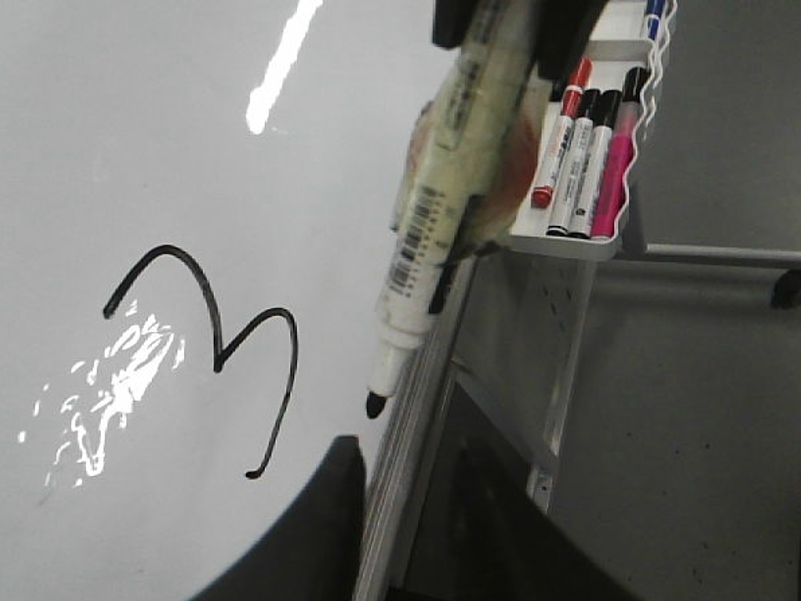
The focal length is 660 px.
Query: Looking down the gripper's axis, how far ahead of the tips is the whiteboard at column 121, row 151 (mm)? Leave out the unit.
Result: 164
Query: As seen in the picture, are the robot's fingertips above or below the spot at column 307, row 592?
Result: above
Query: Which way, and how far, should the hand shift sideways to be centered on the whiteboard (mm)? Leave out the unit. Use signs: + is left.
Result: +108
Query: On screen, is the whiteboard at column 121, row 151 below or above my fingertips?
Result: above
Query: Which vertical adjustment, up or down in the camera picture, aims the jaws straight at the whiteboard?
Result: up
